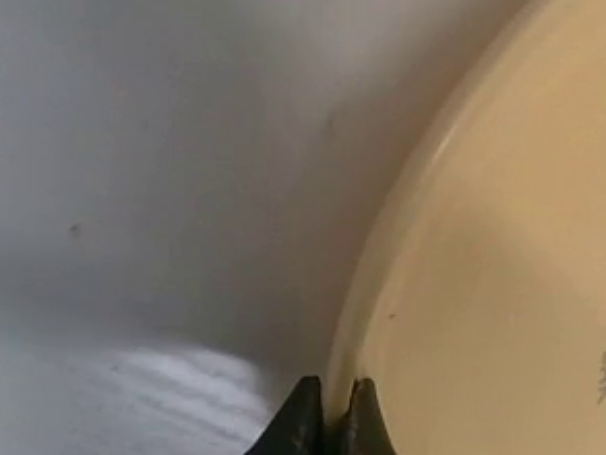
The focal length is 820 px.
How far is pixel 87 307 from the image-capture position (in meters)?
0.135

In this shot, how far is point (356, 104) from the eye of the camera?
133mm

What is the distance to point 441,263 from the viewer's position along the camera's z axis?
148mm

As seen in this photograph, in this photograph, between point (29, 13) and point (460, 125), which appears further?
point (460, 125)

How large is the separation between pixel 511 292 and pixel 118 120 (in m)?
0.080

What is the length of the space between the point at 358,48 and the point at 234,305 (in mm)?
48

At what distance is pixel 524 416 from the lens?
0.170 metres

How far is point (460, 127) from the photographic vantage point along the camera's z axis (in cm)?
13.8

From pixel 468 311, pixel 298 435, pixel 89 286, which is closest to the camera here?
pixel 298 435

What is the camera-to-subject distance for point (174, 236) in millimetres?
134

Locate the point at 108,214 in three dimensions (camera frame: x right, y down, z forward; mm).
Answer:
(-30, -2, 130)

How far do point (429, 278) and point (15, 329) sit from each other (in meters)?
0.071

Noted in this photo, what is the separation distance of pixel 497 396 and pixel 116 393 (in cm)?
7.6

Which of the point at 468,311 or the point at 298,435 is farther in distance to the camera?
the point at 468,311

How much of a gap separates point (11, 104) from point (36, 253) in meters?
0.024

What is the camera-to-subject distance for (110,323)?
0.138 m

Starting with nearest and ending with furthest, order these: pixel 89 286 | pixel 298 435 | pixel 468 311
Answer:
pixel 298 435
pixel 89 286
pixel 468 311

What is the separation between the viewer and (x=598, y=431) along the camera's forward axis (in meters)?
0.180

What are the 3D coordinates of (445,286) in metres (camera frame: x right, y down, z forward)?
(0.027, 0.011, 0.150)

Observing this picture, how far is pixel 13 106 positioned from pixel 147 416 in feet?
0.197

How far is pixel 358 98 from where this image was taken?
133 millimetres

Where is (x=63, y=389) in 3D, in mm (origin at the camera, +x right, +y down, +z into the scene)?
(-41, 28, 141)
